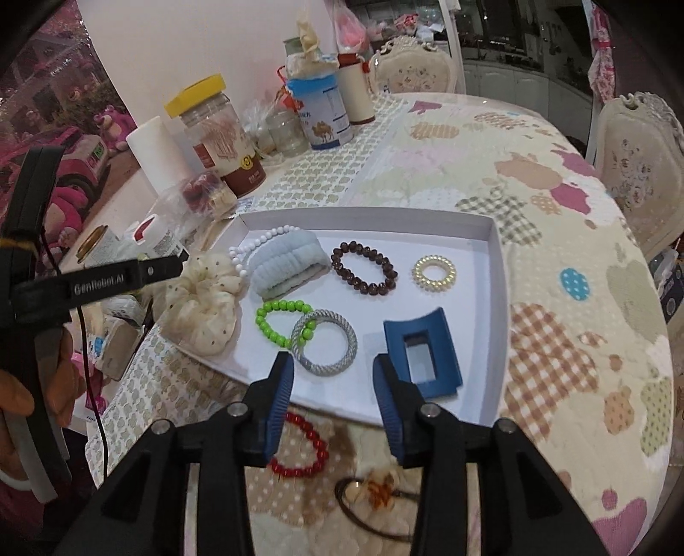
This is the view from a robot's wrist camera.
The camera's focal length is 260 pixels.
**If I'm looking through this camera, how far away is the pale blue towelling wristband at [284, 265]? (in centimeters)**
26.1 cm

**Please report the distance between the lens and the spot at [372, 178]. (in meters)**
0.379 m

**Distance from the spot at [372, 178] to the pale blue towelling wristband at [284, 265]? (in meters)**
0.222 m

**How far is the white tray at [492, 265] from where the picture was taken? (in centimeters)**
22.1 cm

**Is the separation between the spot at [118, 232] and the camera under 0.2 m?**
no

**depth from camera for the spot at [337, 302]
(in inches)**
10.0 in

